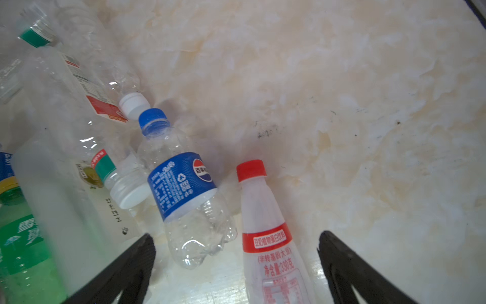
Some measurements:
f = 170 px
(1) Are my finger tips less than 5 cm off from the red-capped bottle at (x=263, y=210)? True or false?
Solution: false
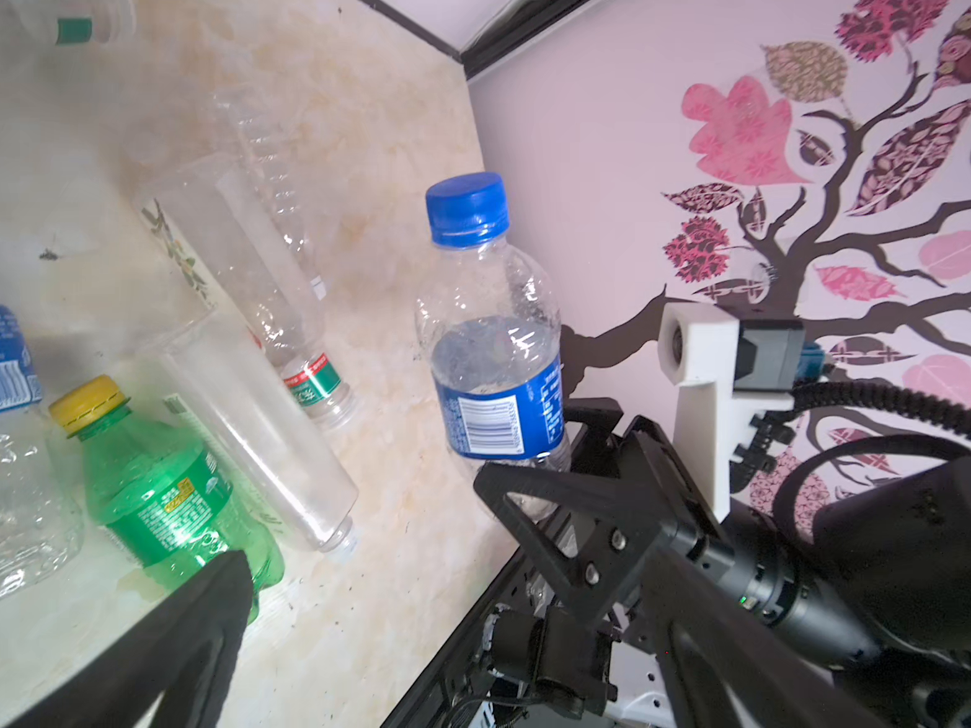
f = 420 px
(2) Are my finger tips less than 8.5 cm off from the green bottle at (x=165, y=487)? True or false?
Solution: false
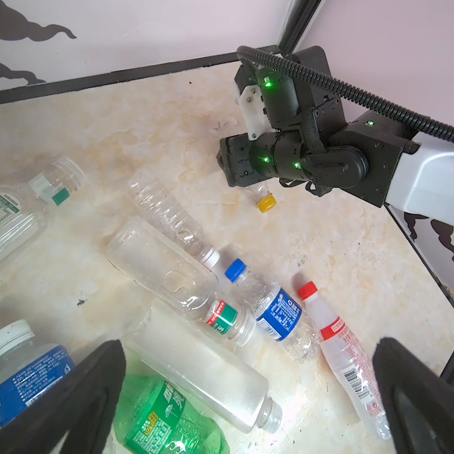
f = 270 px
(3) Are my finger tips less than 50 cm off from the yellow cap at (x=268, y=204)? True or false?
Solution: true
